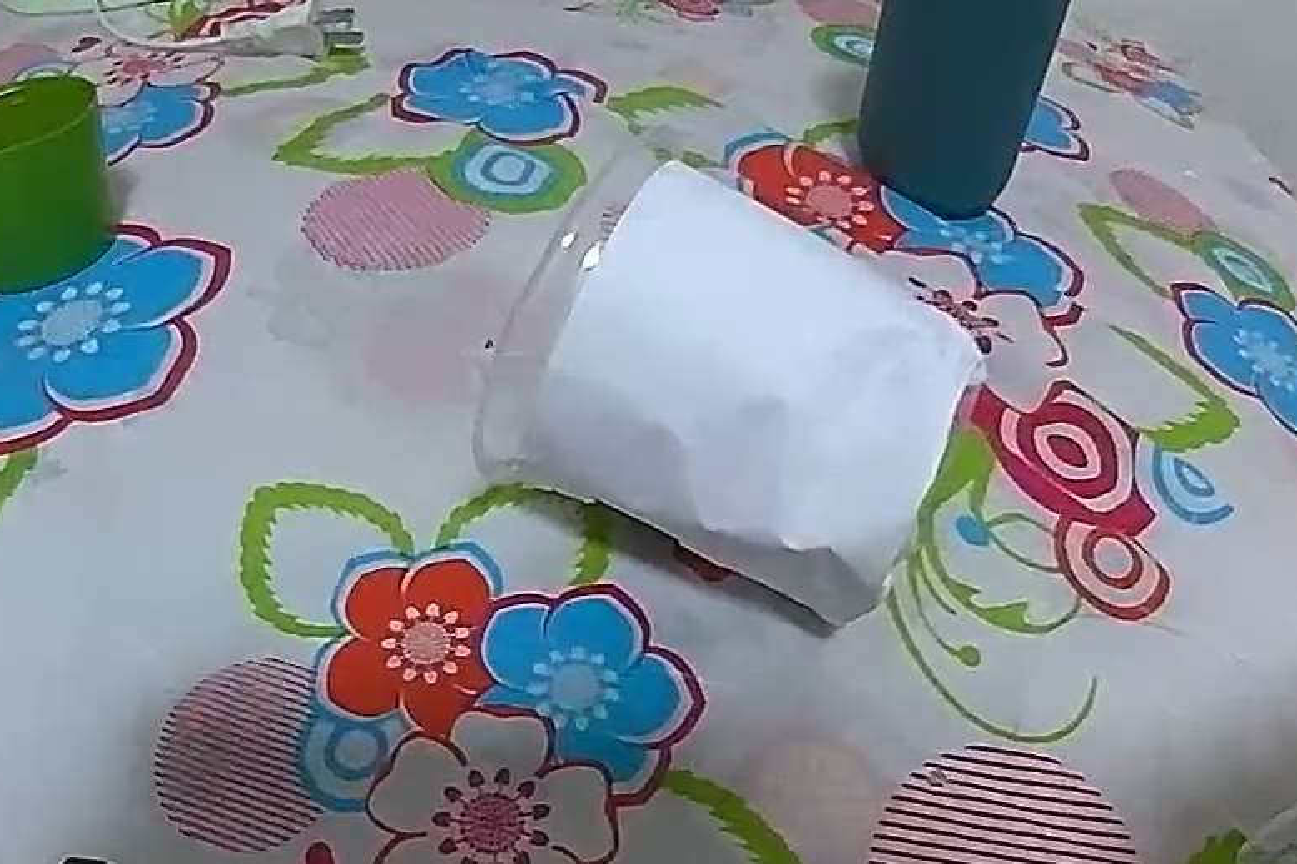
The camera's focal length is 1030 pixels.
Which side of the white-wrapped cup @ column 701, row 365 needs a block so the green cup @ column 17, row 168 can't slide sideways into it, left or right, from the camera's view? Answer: left
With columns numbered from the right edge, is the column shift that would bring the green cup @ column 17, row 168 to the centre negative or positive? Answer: negative
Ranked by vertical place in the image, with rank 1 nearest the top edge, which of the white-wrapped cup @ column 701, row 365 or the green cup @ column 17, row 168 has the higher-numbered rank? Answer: the white-wrapped cup
